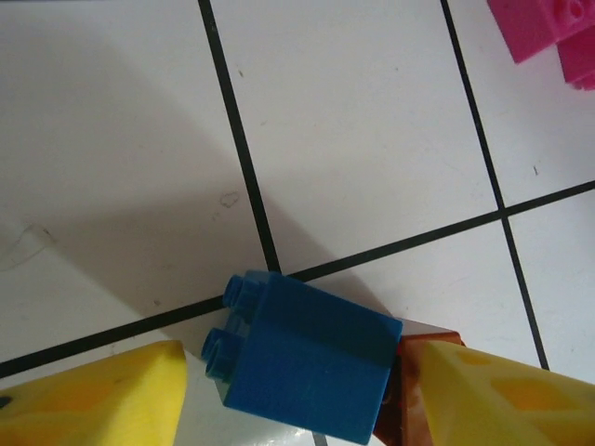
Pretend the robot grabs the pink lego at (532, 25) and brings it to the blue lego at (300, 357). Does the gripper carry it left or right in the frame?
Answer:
Left
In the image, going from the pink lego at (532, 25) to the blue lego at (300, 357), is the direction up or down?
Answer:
Down
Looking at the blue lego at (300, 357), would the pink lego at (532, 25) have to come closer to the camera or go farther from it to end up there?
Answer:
Closer
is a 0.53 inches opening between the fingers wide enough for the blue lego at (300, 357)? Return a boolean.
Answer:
False
